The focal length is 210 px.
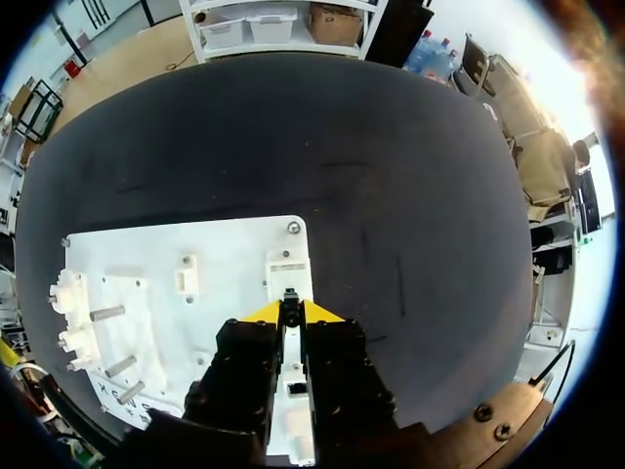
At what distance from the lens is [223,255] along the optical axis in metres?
0.147

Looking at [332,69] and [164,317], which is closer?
[164,317]

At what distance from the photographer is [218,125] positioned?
0.169m

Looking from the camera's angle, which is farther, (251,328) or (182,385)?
(182,385)

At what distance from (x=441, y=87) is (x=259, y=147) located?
0.321 m

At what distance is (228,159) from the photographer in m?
0.164

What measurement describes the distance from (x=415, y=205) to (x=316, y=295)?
0.402 ft

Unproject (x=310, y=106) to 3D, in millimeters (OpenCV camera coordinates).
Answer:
(9, -121, 181)

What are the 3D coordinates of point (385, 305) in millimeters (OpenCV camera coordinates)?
(71, 65, 155)

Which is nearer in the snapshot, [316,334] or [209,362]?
[316,334]

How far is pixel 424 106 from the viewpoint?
7.99 inches

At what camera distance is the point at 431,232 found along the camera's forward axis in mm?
171

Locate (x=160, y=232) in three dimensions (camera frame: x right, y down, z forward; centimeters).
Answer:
(-11.7, 0.3, 14.4)

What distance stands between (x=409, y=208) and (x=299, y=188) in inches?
4.06

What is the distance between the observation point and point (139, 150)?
0.157m

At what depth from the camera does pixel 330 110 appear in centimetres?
18.3

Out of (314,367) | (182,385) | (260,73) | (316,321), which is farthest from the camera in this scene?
(260,73)

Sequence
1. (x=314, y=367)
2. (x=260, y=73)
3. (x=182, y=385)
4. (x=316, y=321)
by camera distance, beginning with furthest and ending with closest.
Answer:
1. (x=260, y=73)
2. (x=182, y=385)
3. (x=316, y=321)
4. (x=314, y=367)

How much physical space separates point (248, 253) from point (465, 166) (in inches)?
10.64

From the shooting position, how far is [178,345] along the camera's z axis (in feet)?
0.426

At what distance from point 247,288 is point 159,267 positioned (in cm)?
7.8

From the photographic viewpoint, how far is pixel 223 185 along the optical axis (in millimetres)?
160

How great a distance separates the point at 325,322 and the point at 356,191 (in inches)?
4.68
